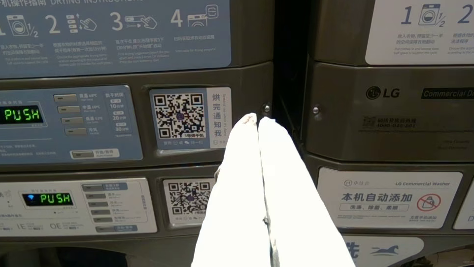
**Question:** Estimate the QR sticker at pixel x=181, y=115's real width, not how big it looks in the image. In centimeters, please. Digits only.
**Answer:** 10.0

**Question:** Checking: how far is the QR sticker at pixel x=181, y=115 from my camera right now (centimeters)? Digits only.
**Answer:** 41.3

